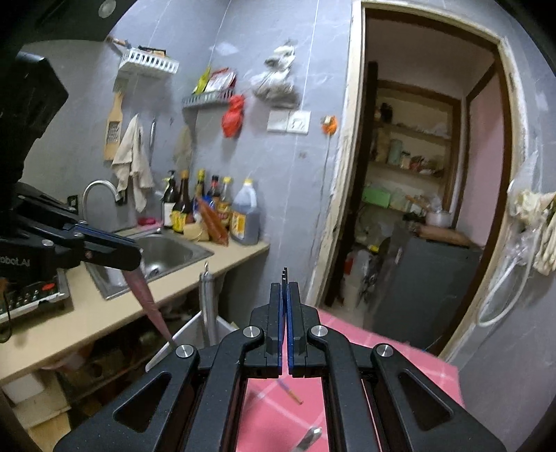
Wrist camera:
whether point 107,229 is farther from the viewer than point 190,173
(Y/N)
N
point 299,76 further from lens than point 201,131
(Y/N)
N
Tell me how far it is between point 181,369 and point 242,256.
70.4 cm
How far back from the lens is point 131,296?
42.1 cm
